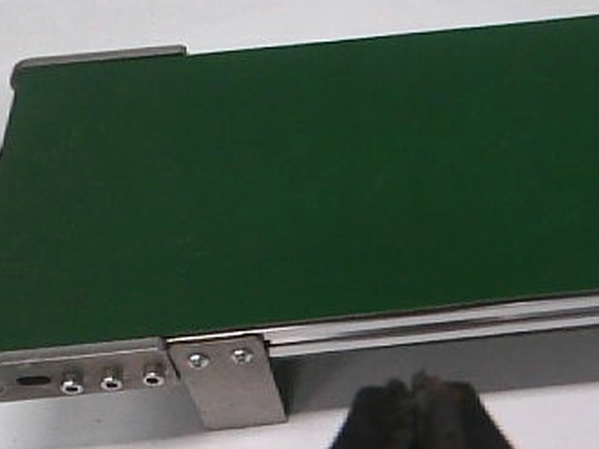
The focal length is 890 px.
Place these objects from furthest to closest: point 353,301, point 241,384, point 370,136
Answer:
point 370,136, point 241,384, point 353,301

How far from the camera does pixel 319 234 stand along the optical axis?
1.123ft

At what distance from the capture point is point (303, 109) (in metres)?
0.385

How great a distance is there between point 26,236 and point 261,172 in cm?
9.3

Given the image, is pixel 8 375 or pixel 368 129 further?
pixel 368 129

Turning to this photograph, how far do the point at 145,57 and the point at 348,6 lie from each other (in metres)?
0.159

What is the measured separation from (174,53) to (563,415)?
23.4cm

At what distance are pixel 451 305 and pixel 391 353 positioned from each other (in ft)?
0.253

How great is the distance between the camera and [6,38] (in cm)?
54.5

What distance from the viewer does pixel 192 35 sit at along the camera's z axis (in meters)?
0.529

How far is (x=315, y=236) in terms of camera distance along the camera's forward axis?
1.124 feet

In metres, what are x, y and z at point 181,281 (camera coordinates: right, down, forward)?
(-0.043, 0.021, 0.338)

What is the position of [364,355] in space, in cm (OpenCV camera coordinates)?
(2.8, 5.7, 38.5)

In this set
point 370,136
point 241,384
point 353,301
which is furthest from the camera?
point 370,136

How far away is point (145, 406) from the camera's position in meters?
0.385

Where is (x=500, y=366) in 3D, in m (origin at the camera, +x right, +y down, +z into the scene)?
(0.086, 0.061, 0.374)

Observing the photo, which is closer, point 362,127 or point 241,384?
point 241,384

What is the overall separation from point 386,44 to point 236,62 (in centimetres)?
6.8

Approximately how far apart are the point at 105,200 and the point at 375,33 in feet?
0.701

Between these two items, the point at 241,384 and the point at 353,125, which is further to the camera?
the point at 353,125

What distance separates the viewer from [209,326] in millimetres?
323

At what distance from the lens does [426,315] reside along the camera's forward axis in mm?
315

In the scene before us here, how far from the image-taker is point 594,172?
0.342 meters
